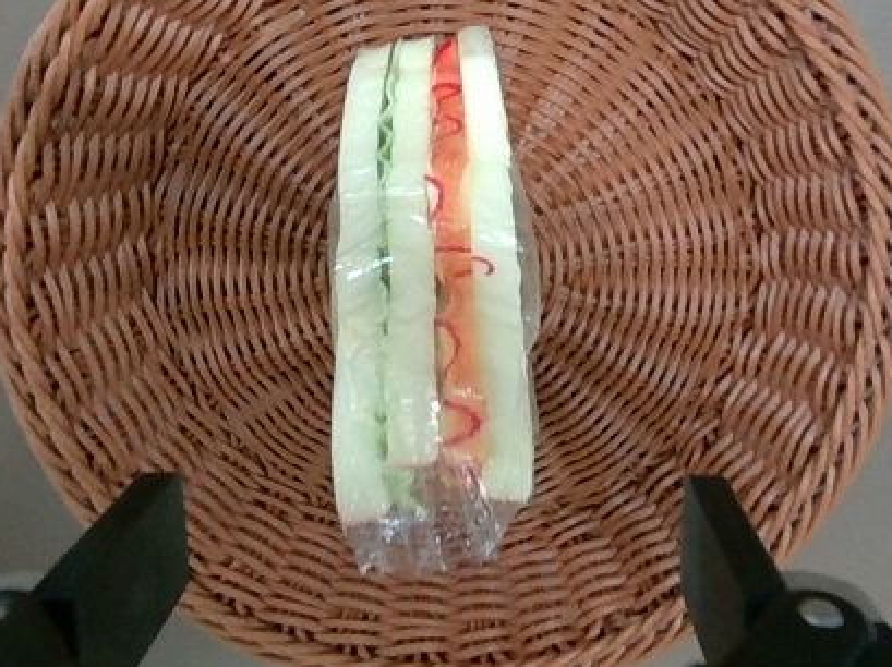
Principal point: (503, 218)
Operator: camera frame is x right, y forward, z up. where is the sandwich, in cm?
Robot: (-1.9, 22.0, -1.4)
